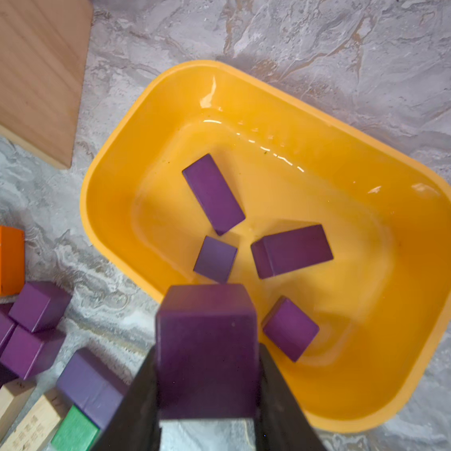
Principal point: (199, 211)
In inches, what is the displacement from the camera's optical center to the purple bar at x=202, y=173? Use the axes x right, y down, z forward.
(0.0, -1.1, 9.3)

